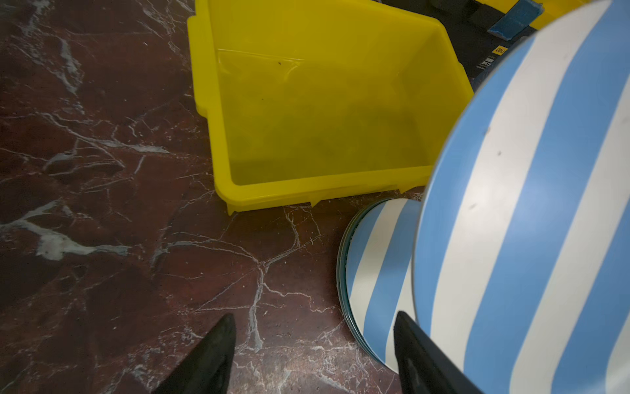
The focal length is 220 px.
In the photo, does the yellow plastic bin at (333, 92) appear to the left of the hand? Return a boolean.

false

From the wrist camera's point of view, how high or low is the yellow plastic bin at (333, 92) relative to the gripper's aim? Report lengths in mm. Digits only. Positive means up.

68

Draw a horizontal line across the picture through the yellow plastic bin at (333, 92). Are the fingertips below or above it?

below

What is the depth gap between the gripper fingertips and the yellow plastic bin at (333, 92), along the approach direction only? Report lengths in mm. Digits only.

329

